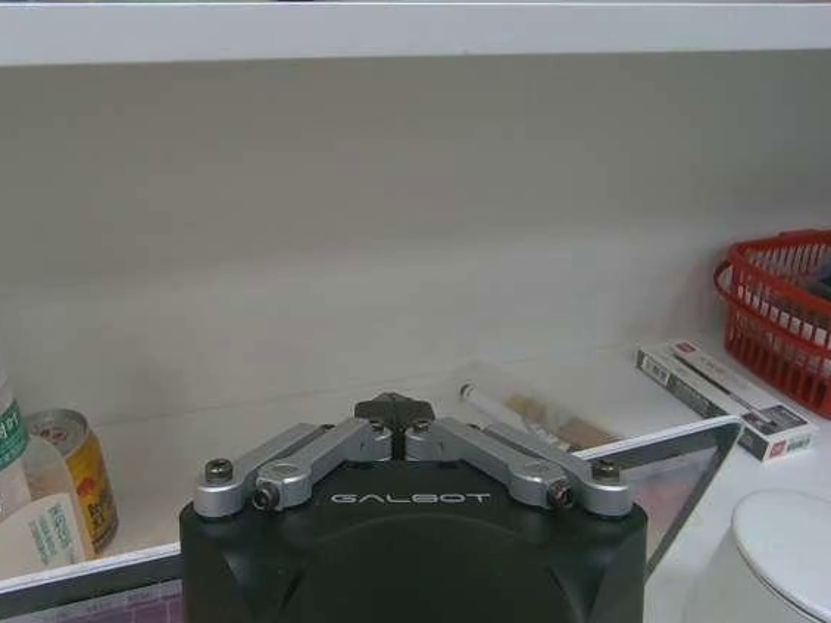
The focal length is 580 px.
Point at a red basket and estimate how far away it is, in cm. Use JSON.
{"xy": [777, 321], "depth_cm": 54.1}
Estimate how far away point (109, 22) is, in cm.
17.9
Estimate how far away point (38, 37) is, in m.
0.18
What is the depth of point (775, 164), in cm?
58.7
